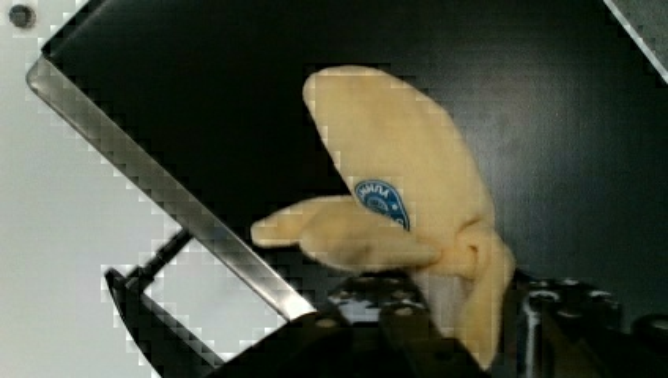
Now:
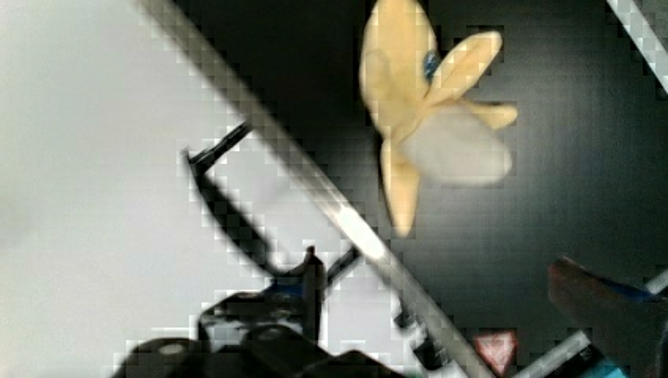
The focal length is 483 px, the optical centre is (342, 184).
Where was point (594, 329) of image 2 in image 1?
on the gripper
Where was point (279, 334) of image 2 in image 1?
on the gripper
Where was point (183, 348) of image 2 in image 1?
on the gripper
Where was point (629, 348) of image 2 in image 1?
on the gripper
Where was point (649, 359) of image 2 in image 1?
on the gripper
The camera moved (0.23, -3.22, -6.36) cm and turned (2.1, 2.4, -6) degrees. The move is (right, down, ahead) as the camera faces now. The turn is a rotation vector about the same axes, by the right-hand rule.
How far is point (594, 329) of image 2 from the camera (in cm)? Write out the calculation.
In image 1: it moves with the camera, so can't triangulate
Depth ≈ 14.6 cm
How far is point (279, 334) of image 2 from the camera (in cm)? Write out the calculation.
In image 1: it moves with the camera, so can't triangulate
Depth ≈ 10.1 cm
